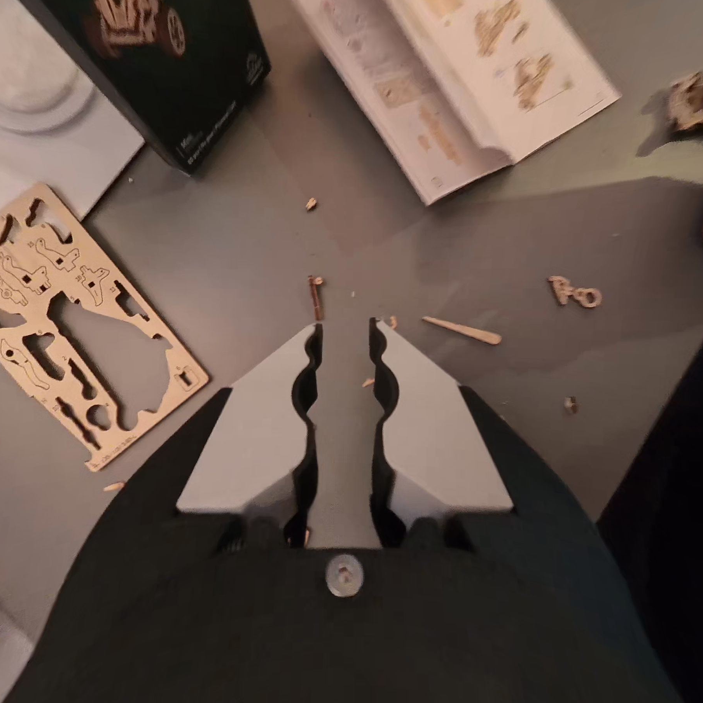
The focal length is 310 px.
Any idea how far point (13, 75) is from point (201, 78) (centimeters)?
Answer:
approx. 13 cm
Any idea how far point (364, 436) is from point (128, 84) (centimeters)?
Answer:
approx. 23 cm
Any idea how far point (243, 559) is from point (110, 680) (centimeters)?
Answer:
approx. 2 cm
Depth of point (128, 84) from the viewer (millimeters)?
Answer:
approx. 156 mm
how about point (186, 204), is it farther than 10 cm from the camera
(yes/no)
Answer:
yes
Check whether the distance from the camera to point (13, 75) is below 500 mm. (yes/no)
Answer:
yes
